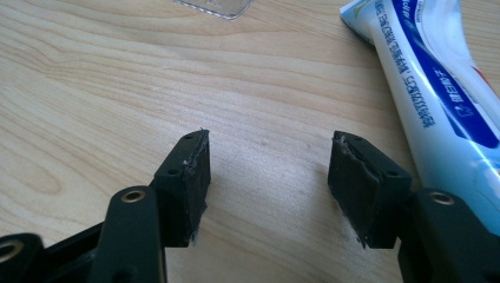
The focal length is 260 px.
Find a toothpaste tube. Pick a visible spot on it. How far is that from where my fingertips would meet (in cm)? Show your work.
Where the fingertips would meet: at (269, 156), depth ≈ 11.2 cm
Toothpaste tube: at (445, 97), depth ≈ 8.6 cm
Forward = object depth - fingertip depth = 8.6 - 11.2 = -2.6 cm
Right of the fingertips ≈ 5.8 cm
Down from the fingertips ≈ -2.2 cm
Total distance = sqrt(forward^2 + right^2 + down^2) = sqrt((-2.6)^2 + 5.8^2 + (-2.2)^2) = 6.7 cm
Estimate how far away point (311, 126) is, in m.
0.122
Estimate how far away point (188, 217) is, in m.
0.070
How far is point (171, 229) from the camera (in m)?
0.071
